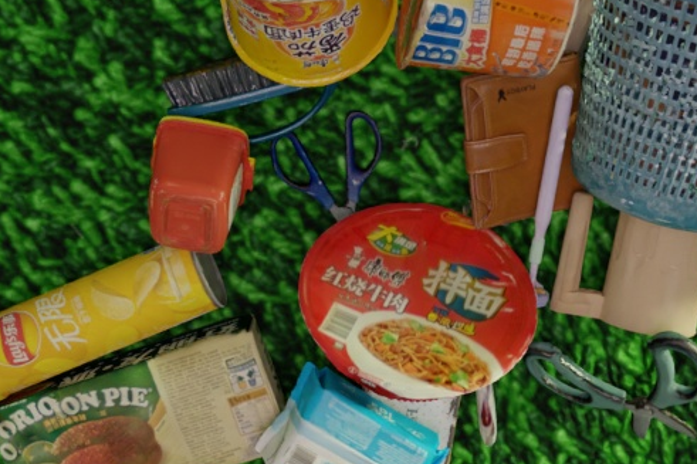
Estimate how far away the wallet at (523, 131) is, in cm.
105.9
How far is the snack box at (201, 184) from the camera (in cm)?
103.4
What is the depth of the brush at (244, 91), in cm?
105.0
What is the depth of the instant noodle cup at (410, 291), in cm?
105.6
